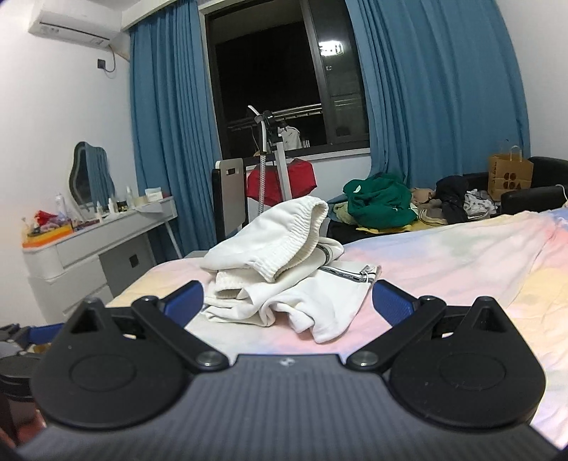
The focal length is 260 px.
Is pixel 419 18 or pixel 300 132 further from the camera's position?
pixel 300 132

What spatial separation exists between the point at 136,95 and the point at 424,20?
8.088ft

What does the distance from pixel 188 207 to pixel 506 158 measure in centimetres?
229.5

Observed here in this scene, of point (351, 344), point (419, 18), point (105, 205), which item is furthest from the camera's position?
point (105, 205)

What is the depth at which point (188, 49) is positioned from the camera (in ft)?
5.849

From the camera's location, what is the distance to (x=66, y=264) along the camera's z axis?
1024mm

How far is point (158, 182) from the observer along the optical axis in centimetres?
210.7

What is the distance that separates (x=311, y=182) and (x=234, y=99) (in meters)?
1.181

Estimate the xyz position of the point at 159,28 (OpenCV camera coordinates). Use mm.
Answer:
(-1200, -1808, 1727)

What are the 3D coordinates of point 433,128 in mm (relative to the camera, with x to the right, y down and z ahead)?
(898, -592, 1395)

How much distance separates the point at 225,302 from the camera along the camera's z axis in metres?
0.499

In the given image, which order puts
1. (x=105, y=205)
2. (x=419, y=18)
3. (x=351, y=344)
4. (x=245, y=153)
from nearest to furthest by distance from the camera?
(x=351, y=344)
(x=419, y=18)
(x=105, y=205)
(x=245, y=153)

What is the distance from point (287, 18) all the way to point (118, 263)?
2448 mm

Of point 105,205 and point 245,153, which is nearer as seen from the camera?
point 105,205

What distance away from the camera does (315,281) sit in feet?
1.688

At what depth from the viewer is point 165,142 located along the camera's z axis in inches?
80.02

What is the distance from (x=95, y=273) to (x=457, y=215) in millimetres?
1931

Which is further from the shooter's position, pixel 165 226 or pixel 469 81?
pixel 165 226

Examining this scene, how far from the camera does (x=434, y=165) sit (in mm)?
1470

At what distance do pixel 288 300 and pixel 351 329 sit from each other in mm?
113

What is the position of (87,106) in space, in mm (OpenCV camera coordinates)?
(-1695, -989, 1575)

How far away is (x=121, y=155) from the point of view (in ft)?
6.516

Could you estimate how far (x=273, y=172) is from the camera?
144.4 centimetres
